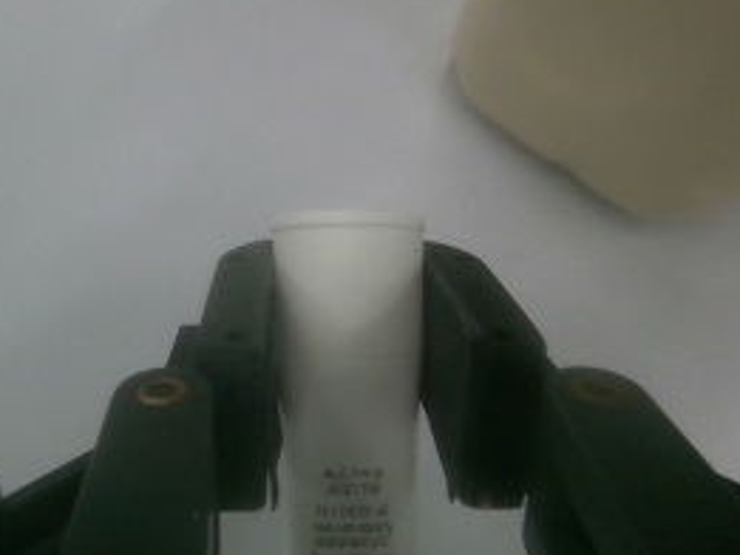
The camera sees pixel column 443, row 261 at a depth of 4 inches.
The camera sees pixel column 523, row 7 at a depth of 5 inches.
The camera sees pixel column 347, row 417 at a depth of 3 inches.
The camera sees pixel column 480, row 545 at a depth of 6 inches.
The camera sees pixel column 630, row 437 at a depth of 3 inches.
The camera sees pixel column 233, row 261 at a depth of 4 inches.
